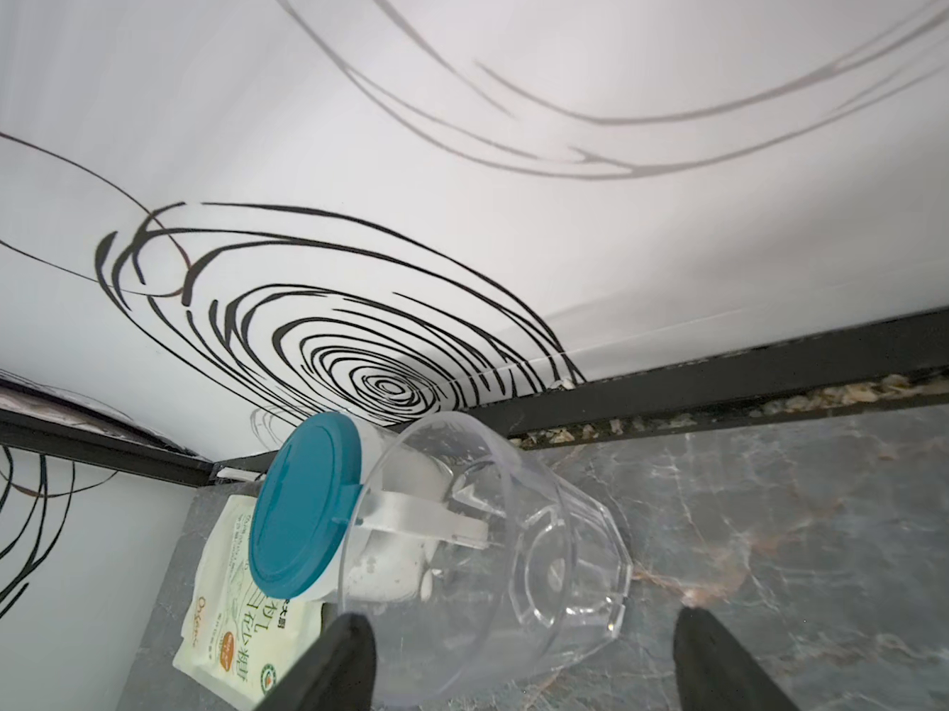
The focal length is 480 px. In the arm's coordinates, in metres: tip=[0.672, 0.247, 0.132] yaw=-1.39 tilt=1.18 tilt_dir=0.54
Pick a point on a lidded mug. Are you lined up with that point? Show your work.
Lidded mug: at (305, 507)
Where the gripper would land if it went straight down: (722, 658)
Offset right in the image ≈ -0.151 m
Offset up in the image ≈ 0.061 m
Image right, in the arm's axes = (cos(yaw), sin(yaw)) = (cos(-1.39), sin(-1.39)) = (0.180, -0.984)
Image up, in the arm's axes = (-sin(yaw), cos(yaw)) = (0.984, 0.180)
Move = offset right × image right + offset up × image up = -0.151 × (0.180, -0.984) + 0.061 × (0.984, 0.180) = (0.033, 0.160) m
Target = tip + move = (0.672, 0.247) + (0.033, 0.160) = (0.705, 0.407) m
Distance to move = √(0.033² + 0.160²) = 0.163 m
Lined up (within 0.02 m)? 0.163 ≥ 0.02, so no
